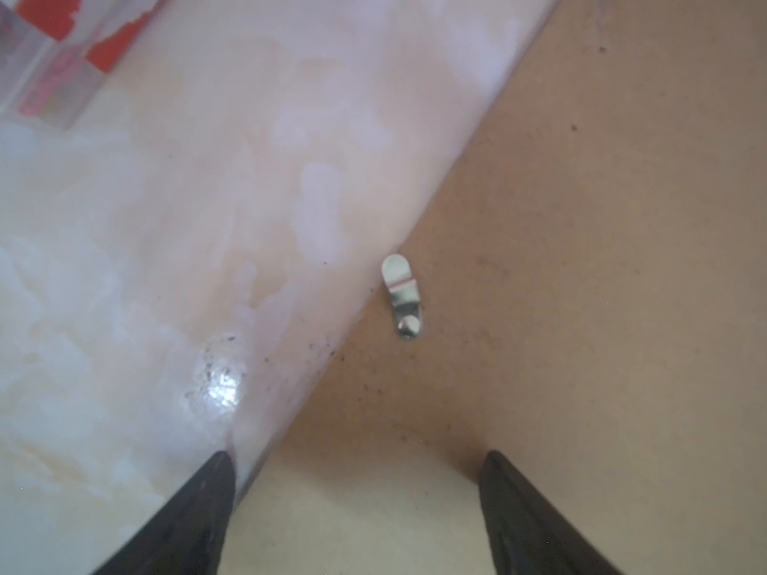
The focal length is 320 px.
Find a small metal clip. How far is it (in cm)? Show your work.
Location: (400, 280)
Edges: (393, 254), (415, 338)
Span in the image = √((415 − 393)² + (338 − 254)²) = 87 px
Real span ≈ 2.2 cm
Distance = focal length × real span / span in the image = 320 × 2.2 / 87 = 8.1 cm
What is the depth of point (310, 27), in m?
0.08
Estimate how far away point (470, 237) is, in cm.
8.5
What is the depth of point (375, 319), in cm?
8.8
